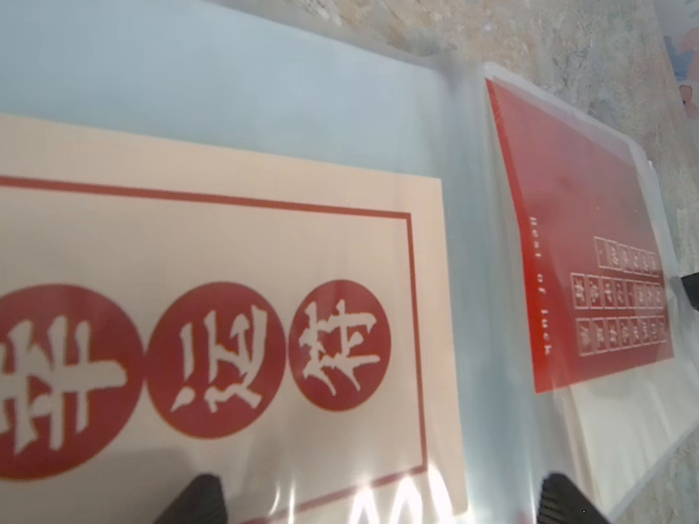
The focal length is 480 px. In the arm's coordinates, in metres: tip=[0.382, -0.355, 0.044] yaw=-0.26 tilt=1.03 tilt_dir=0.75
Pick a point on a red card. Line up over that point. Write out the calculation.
Red card: pixel (588, 242)
Spot straight below the gripper: (319, 479)
Offset right in the picture ≈ 0.102 m
Offset up in the picture ≈ 0.069 m
Picture right, in the arm's axes = (cos(yaw), sin(yaw)) = (cos(-0.26), sin(-0.26)) = (0.966, -0.257)
Picture up, in the arm's axes = (-sin(yaw), cos(yaw)) = (0.257, 0.966)
Move = offset right · picture right + offset up · picture up = 0.102 · (0.966, -0.257) + 0.069 · (0.257, 0.966) = (0.116, 0.040) m
Target = tip + move = (0.382, -0.355) + (0.116, 0.040) = (0.498, -0.315) m
Distance to move = √(0.116² + 0.040²) = 0.123 m
Already lined up (within 0.02 m)? 0.123 ≥ 0.02, so no
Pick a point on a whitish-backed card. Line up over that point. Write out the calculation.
Whitish-backed card: pixel (32, 319)
Spot straight below the gripper: (319, 479)
Offset right in the picture ≈ -0.062 m
Offset up in the picture ≈ 0.028 m
Picture right, in the arm's axes = (cos(yaw), sin(yaw)) = (cos(-0.26), sin(-0.26)) = (0.966, -0.257)
Picture up, in the arm's axes = (-sin(yaw), cos(yaw)) = (0.257, 0.966)
Move = offset right · picture right + offset up · picture up = -0.062 · (0.966, -0.257) + 0.028 · (0.257, 0.966) = (-0.053, 0.043) m
Target = tip + move = (0.382, -0.355) + (-0.053, 0.043) = (0.329, -0.312) m
Distance to move = √((-0.053)² + 0.043²) = 0.068 m
Already lined up (within 0.02 m)? 0.068 ≥ 0.02, so no
